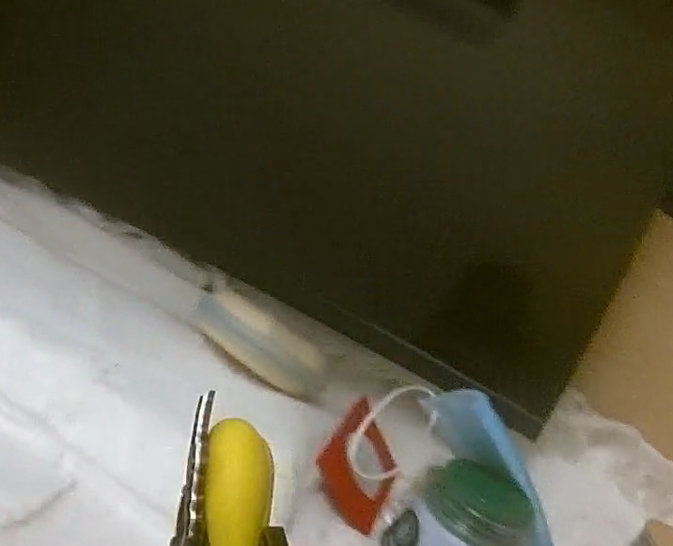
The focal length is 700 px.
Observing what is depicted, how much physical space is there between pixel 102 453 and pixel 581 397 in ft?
1.480

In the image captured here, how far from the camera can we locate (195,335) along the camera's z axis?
49.5cm

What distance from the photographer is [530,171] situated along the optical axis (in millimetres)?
520

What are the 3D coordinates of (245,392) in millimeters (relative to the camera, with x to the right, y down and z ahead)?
(-60, 79, 458)

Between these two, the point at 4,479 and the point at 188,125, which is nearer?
the point at 4,479

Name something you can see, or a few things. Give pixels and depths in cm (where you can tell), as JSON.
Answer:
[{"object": "yellow rabbit-eared soft toy", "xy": [241, 496], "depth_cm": 12.4}, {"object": "toothed clip", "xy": [198, 468]}, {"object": "dark monitor", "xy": [320, 83], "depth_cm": 55.0}]

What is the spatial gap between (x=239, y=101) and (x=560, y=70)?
0.258m

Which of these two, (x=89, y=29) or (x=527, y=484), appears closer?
(x=527, y=484)

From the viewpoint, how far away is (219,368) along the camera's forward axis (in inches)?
18.49

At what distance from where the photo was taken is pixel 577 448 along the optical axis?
1.944ft

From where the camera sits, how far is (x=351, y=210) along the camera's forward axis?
1.811ft

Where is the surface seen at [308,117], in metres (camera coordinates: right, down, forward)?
(-0.020, -0.124, 0.554)

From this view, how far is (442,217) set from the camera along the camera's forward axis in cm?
53.6

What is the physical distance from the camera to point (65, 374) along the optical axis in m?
0.407

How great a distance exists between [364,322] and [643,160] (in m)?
0.257

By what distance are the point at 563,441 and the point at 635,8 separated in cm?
37.0

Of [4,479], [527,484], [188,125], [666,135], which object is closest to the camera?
[4,479]

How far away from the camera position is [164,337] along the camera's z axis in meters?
0.480
